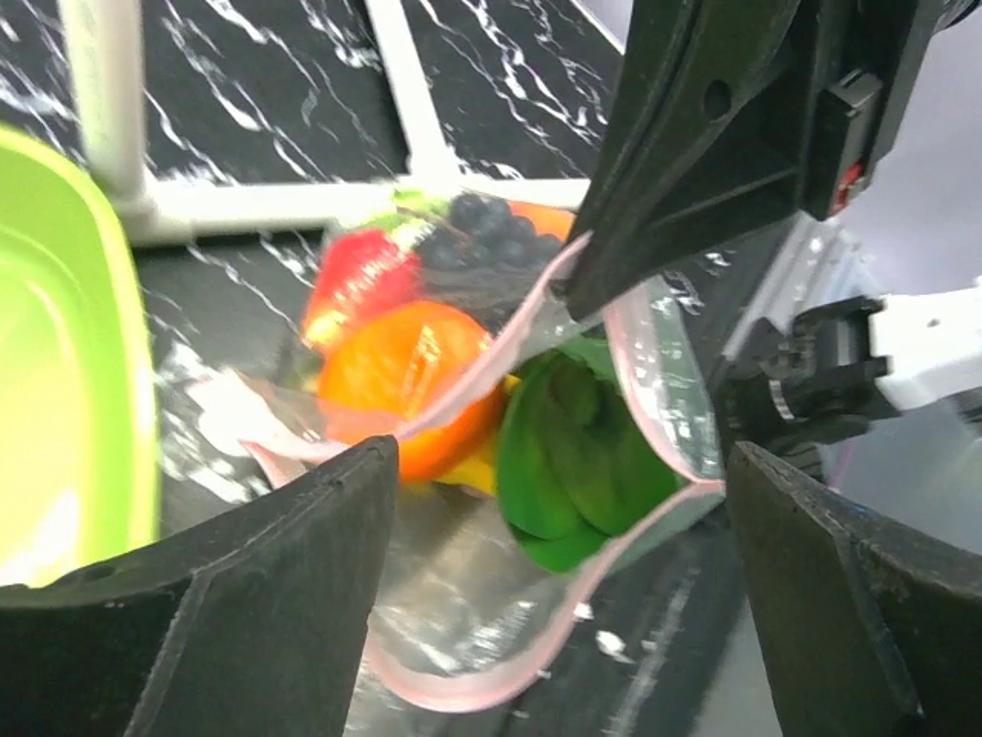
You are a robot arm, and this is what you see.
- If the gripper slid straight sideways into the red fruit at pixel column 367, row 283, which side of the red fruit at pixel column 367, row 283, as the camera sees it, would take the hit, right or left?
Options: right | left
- right
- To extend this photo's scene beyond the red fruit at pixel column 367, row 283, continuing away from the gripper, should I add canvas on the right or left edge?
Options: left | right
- left
